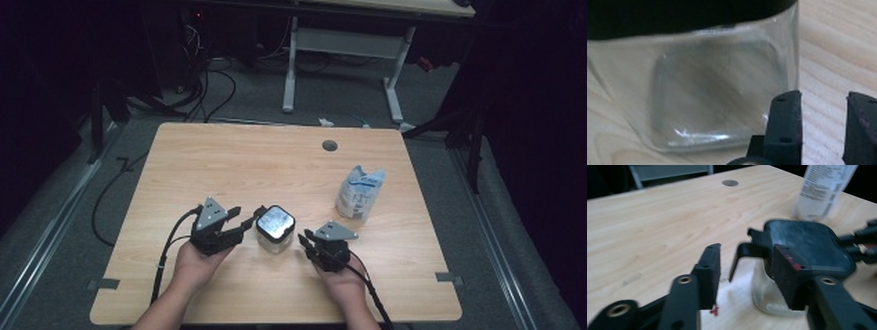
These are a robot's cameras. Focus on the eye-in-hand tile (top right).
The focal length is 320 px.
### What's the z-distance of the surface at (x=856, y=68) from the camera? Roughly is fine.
16 centimetres

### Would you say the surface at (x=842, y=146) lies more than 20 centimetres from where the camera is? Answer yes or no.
No

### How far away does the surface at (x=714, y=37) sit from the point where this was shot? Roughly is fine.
10 centimetres

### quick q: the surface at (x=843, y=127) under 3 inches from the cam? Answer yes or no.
No

